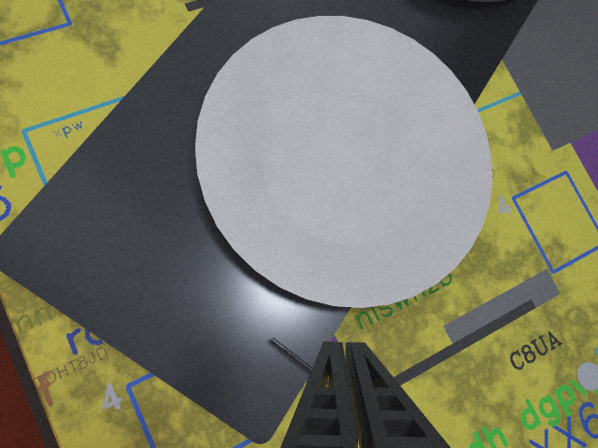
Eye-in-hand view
The forward offset of the plate at [344, 161] from the gripper's fingertips along the gripper's pointing direction is 11.1 inches.
To reach the plate at [344, 161], the hand has to go right.
The distance separating the coin from the fingertips is 14.4 inches.
The sideways and vertical offset from the gripper's axis to the spot at [149, 21] is 5.2 inches to the left and 4.3 inches up.
The fingertips will meet the spot at [78, 440] after a gripper-frame move of 6.2 inches to the left, 6.4 inches down and 6.2 inches forward.
To be in line with the spot at [524, 190], the fingertips should slide 7.4 inches to the right.
From the lens, the spot at [149, 21] is about 15.5 inches away.
